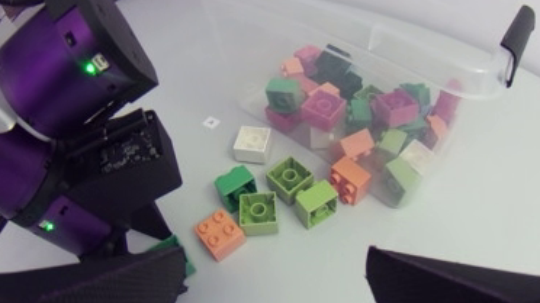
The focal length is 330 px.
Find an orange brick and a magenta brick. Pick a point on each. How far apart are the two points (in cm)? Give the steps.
Orange brick: at (221, 235), depth ≈ 26.8 cm
Magenta brick: at (324, 106), depth ≈ 26.5 cm
Gap across the image ≈ 13.6 cm
Depth gap = 26.8 − 26.5 = 0.3 cm
Straight-line distance = √(gap across the image² + depth gap²) = √(13.6² + 0.3²) = 13.6 cm
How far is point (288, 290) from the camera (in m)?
0.255
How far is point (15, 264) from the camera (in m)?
0.276
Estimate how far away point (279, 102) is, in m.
0.315
